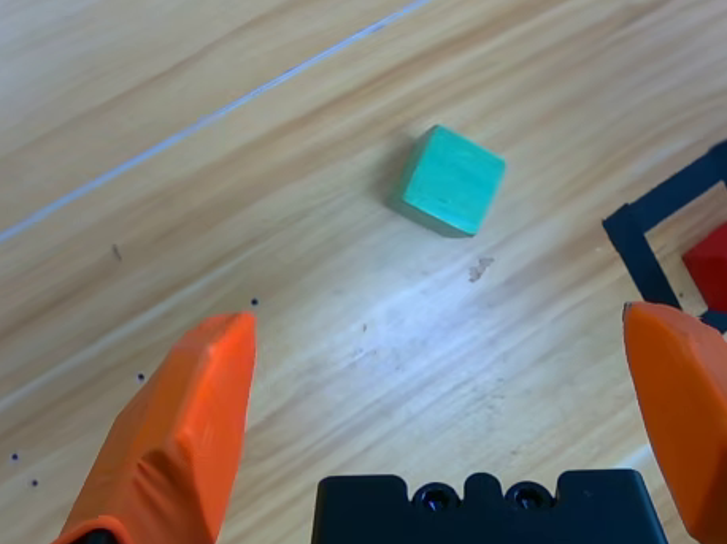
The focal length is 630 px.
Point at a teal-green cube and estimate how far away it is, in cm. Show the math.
Position in the image: (451, 180)
Opposite edges: (408, 164), (489, 204)
Apparent size = sqrt((489 - 408)**2 + (204 - 164)**2) = 90 px
Real size ~ 4.3 cm
Distance = focal length * real size / apparent size = 630 * 4.3 / 90 = 30.1 cm
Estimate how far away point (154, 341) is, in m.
0.31
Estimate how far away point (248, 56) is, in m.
0.31
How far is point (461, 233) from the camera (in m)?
0.30
